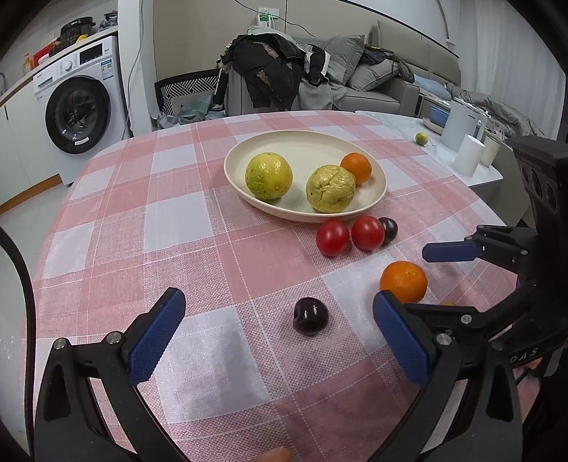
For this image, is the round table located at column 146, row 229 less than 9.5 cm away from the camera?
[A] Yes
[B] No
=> [B] No
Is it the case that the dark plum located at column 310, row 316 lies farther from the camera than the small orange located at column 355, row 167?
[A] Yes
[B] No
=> [B] No
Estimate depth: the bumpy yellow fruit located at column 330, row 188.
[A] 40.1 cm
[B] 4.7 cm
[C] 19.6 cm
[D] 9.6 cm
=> [C] 19.6 cm
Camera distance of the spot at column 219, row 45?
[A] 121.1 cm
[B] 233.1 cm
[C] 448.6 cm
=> [A] 121.1 cm
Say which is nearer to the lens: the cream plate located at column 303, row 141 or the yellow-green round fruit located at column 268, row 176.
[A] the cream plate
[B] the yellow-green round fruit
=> [B] the yellow-green round fruit
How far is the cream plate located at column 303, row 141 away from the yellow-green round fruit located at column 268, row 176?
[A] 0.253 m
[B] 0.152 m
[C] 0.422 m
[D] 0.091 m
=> [B] 0.152 m
